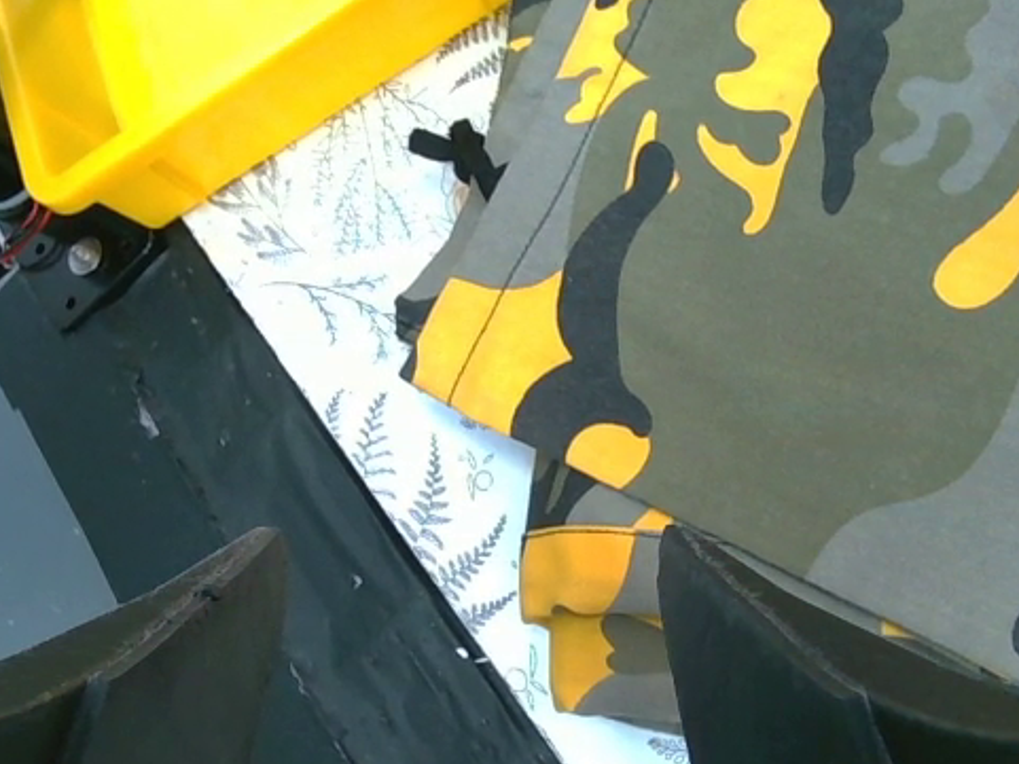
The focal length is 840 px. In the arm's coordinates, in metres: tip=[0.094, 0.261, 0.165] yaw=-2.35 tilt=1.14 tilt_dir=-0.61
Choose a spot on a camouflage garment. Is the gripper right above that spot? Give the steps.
Camouflage garment: at (924, 441)
Spot straight below the gripper: (603, 588)
Gap right in the image ≈ 0.091 m
Gap up in the image ≈ 0.040 m
Image right, in the arm's axes = (cos(yaw), sin(yaw)) = (cos(-2.35), sin(-2.35)) = (-0.703, -0.711)
Image up, in the arm's axes = (-sin(yaw), cos(yaw)) = (0.711, -0.703)
Move = gap right · image right + gap up · image up = 0.091 · (-0.703, -0.711) + 0.040 · (0.711, -0.703) = (-0.036, -0.093) m
Goal = tip + move = (0.094, 0.261) + (-0.036, -0.093) = (0.058, 0.168) m
Distance to move = √((-0.036)² + (-0.093)²) = 0.100 m
Lined up (within 0.02 m)? 0.100 ≥ 0.02, so no
